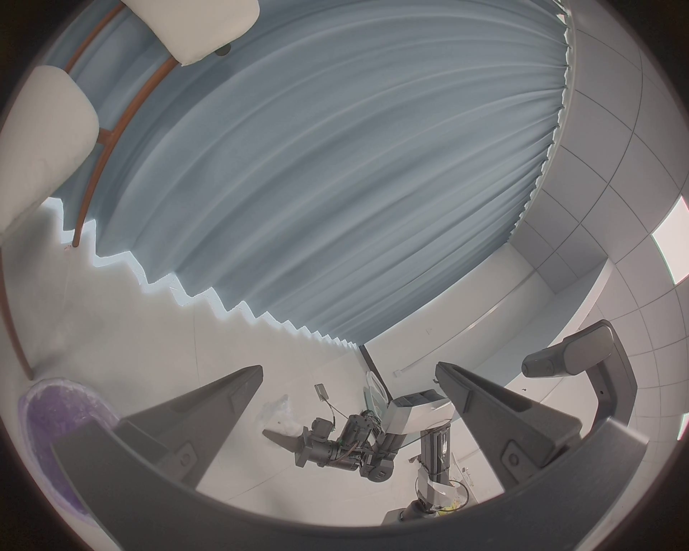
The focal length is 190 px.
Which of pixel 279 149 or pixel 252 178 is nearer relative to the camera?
pixel 279 149

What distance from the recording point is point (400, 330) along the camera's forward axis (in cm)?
256.5

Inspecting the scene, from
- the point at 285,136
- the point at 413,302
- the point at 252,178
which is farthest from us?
the point at 413,302

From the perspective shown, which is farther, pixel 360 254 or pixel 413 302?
pixel 413 302

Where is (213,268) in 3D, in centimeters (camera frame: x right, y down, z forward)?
(-48.3, -2.9, 59.3)

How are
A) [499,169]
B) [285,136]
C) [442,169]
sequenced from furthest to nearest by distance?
1. [499,169]
2. [442,169]
3. [285,136]

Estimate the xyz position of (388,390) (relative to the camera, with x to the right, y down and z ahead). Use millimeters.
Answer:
(584, 1564, 2290)

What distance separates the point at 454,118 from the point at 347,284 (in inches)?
39.25

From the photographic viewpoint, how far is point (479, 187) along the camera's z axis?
0.931m

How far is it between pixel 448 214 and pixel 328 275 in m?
0.814

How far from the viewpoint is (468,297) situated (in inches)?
91.29

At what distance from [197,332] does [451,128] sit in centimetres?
133.8

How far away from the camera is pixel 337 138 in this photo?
1.683 ft

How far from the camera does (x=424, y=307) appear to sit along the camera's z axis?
2.539m

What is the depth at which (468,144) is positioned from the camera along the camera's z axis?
649mm

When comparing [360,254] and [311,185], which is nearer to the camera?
[311,185]

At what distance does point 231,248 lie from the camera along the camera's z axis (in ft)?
1.901

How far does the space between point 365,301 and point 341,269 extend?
57.5 centimetres

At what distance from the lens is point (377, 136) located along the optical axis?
514mm

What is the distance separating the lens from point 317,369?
127.4 cm

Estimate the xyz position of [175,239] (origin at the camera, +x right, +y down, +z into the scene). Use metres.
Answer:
(-0.519, -0.113, 0.437)

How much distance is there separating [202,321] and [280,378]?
0.486m

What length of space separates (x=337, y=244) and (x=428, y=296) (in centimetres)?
185.4
